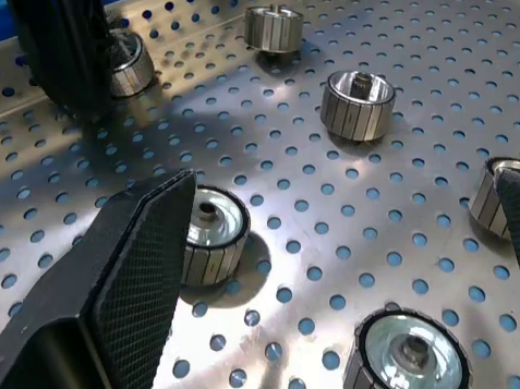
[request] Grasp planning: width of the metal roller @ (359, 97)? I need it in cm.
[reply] 3.4 cm
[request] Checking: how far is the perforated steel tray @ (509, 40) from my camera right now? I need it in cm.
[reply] 27.8 cm
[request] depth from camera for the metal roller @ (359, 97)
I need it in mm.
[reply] 215 mm
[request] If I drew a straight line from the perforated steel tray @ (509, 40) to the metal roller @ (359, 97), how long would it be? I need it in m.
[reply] 0.132 m
